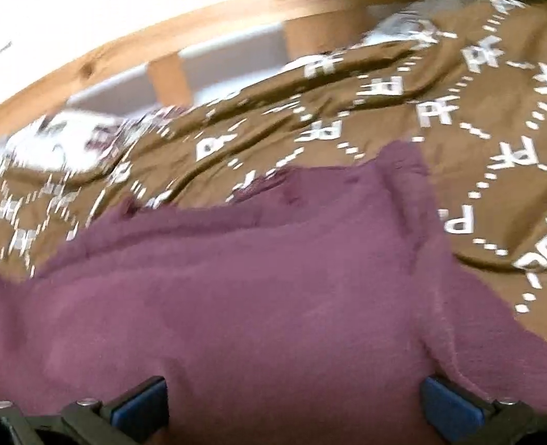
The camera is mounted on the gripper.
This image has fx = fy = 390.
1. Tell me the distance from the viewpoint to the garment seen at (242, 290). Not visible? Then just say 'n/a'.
Maybe 21.3 cm.
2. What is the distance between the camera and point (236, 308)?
About 20.3 cm.
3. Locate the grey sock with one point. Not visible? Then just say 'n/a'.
n/a
